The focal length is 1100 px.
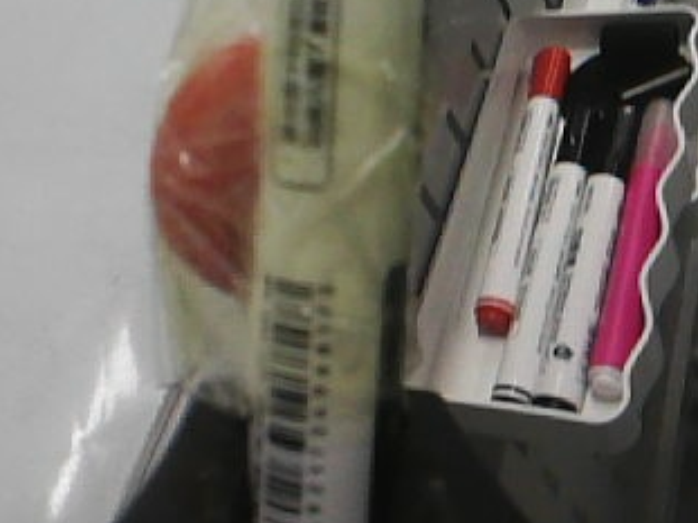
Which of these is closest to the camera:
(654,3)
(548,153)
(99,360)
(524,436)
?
(99,360)

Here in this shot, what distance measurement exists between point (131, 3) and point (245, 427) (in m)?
0.203

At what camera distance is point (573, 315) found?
413 millimetres

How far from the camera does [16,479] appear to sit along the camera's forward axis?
0.232m

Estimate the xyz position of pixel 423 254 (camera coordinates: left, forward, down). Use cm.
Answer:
(-2.9, 44.0, -0.3)

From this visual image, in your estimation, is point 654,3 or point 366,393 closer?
point 366,393

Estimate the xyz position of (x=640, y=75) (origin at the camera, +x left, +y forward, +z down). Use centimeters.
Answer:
(-12.5, 47.2, -8.0)

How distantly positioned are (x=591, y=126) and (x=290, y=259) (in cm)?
39.3

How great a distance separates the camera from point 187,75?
0.102 metres

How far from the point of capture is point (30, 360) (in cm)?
24.1

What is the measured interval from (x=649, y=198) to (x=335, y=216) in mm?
360

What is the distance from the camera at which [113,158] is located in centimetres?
26.4

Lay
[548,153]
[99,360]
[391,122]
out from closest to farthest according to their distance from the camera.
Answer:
[391,122] → [99,360] → [548,153]

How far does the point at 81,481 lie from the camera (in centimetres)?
23.6

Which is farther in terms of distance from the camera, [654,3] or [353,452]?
[654,3]

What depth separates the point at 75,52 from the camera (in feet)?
0.886

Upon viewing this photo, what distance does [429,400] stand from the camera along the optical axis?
0.115 metres

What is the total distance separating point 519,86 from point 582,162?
0.181 ft

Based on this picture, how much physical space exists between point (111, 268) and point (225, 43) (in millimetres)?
163

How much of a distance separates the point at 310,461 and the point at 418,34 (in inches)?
1.46

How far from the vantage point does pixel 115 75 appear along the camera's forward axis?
0.272m

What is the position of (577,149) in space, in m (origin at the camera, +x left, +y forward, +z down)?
(-0.095, 0.460, -0.047)

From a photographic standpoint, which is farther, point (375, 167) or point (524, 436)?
point (524, 436)
